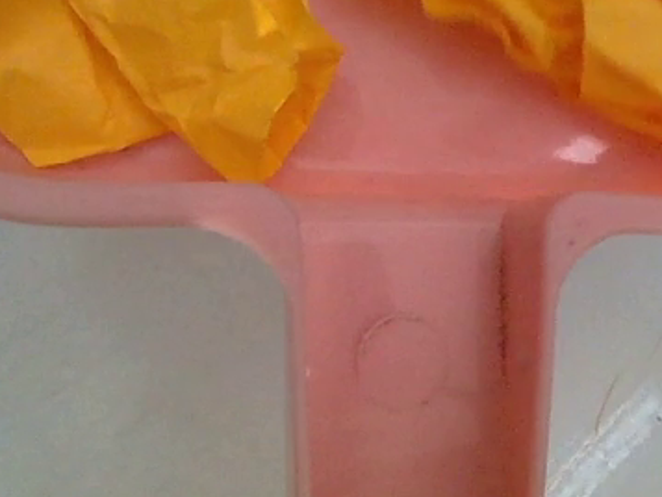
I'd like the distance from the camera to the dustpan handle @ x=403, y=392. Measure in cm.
7.1 centimeters.
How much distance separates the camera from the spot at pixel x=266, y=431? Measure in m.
0.169 meters.
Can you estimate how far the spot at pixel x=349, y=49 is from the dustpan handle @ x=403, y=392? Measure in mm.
54 millimeters.
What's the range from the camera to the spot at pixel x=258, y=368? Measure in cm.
17.2 centimeters.
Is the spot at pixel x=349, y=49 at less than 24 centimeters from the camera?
Yes.
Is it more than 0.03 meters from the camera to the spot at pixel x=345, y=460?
Yes.
